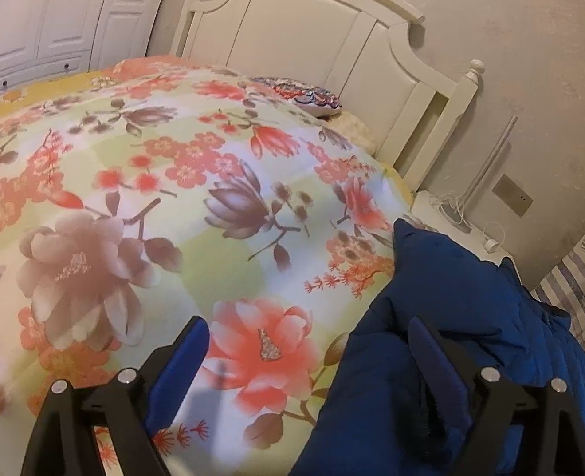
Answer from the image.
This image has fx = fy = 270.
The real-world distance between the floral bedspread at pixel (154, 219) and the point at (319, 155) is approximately 0.20 m.
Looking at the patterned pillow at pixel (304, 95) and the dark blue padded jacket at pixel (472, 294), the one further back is the patterned pillow.
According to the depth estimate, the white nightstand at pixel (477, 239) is 0.82 m from the camera.
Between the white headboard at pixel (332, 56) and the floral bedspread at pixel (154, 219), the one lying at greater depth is the white headboard.
